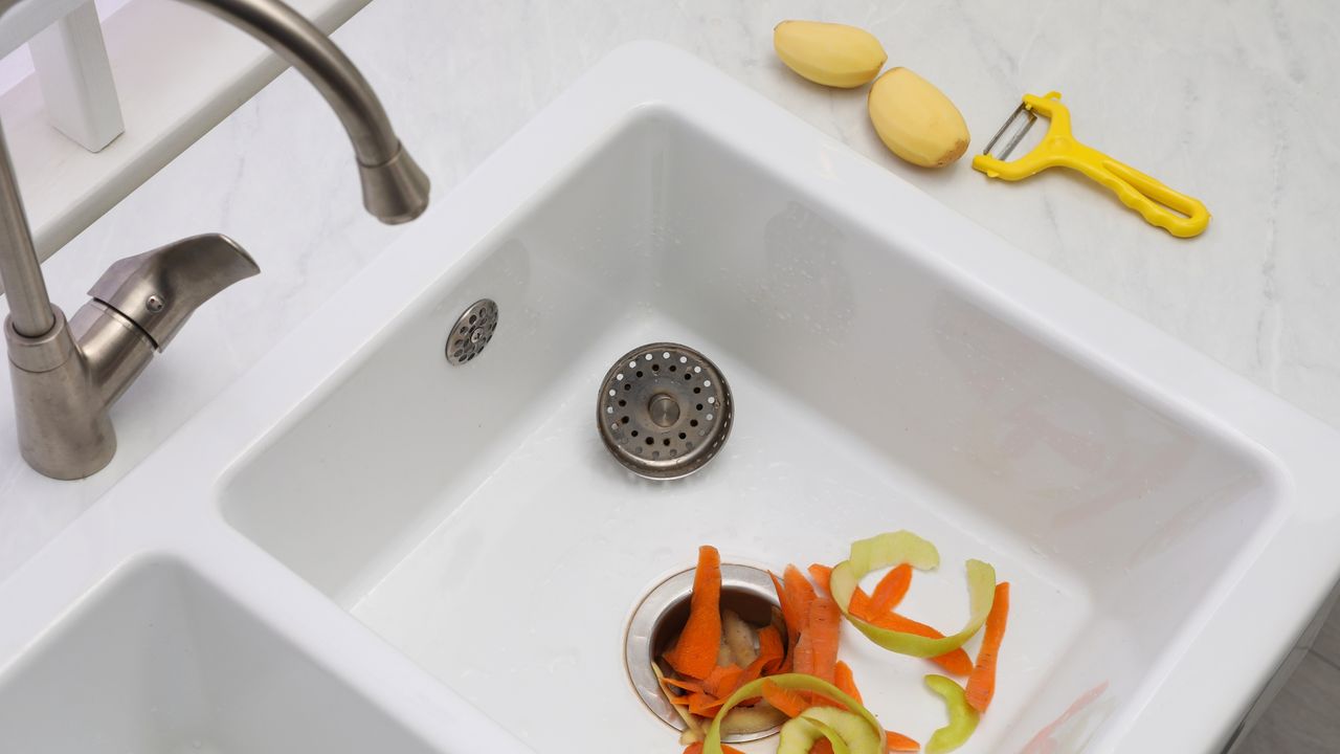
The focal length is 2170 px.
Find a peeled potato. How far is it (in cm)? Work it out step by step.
Position in the image: (829, 52)
Edge pixels: (772, 39), (884, 65)
Span in the image = √((884 - 772)² + (65 - 39)²) = 115 px
Actual span ≈ 6.8 cm
Depth = focal length · actual span / span in the image = 2170 · 6.8 / 115 = 128.3 cm
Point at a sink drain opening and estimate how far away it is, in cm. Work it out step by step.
Position in the image: (673, 620)
Edge pixels: (632, 687), (761, 569)
Span in the image = √((761 - 632)² + (687 - 569)²) = 175 px
Actual span ≈ 10.2 cm
Depth = focal length · actual span / span in the image = 2170 · 10.2 / 175 = 126.5 cm
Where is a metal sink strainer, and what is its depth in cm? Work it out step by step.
Position in the image: (664, 411)
Edge pixels: (631, 470), (697, 352)
Span in the image = √((697 - 631)² + (470 - 352)²) = 135 px
Actual span ≈ 8.2 cm
Depth = focal length · actual span / span in the image = 2170 · 8.2 / 135 = 131.8 cm
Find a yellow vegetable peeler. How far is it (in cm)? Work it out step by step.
Position in the image: (1089, 163)
Edge pixels: (1000, 129), (1206, 223)
Span in the image = √((1206 - 1000)² + (223 - 129)²) = 226 px
Actual span ≈ 13.4 cm
Depth = focal length · actual span / span in the image = 2170 · 13.4 / 226 = 128.7 cm
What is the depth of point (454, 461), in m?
1.282
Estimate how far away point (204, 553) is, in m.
1.099
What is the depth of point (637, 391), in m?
1.320
